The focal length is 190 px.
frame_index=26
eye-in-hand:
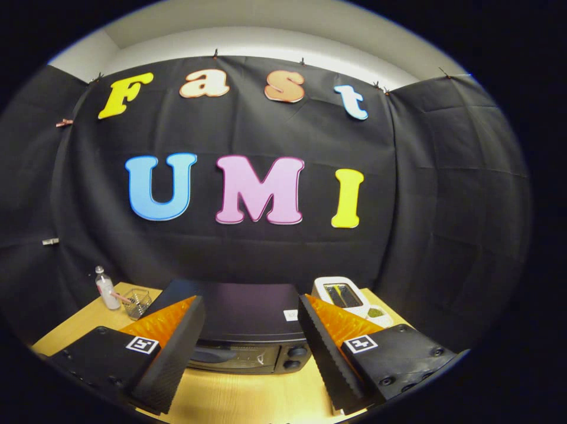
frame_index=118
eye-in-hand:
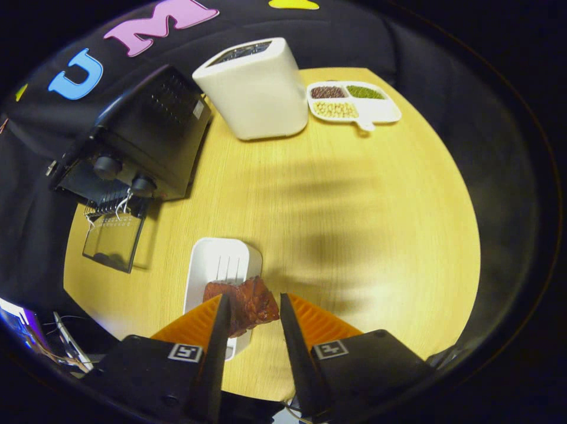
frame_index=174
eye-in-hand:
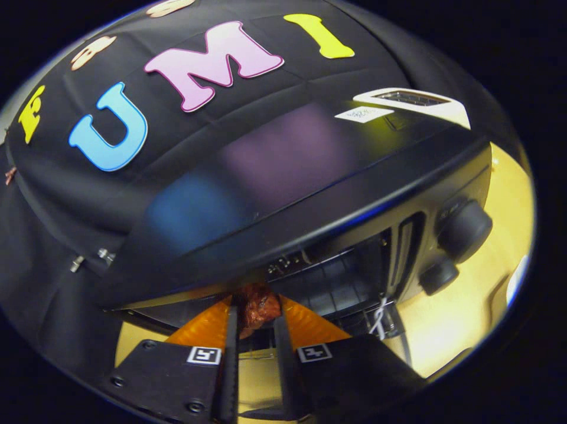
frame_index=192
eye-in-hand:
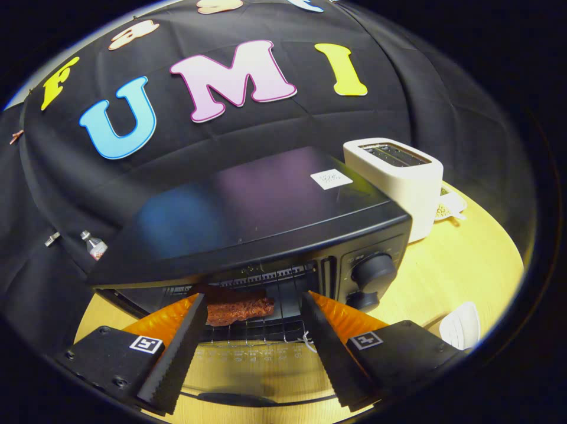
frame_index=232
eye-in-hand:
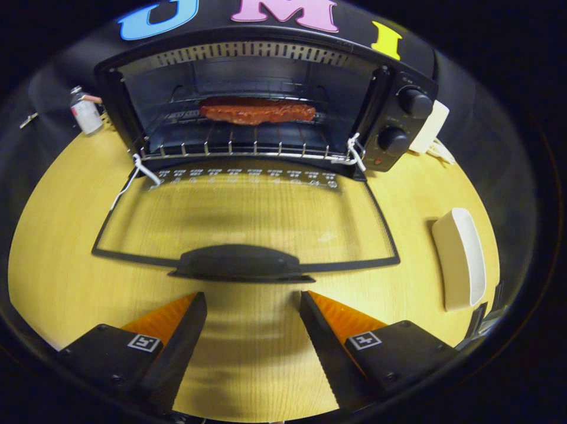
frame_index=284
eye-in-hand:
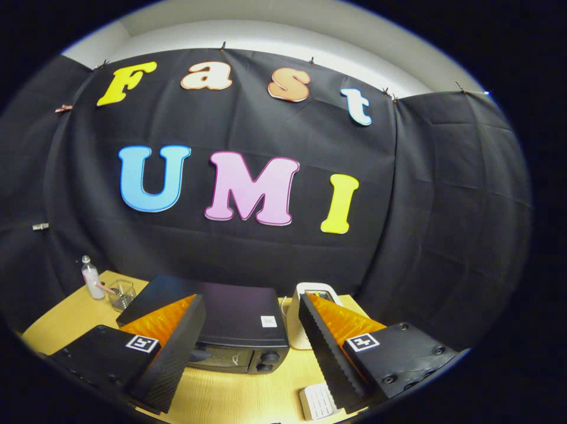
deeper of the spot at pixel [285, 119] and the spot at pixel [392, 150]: the spot at pixel [392, 150]
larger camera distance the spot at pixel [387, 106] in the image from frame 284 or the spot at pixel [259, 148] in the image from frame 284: the spot at pixel [387, 106] in the image from frame 284
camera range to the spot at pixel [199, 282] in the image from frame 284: 17 inches
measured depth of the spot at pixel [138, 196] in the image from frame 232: 7 inches
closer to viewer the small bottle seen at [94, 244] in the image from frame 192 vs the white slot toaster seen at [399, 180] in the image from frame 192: the white slot toaster
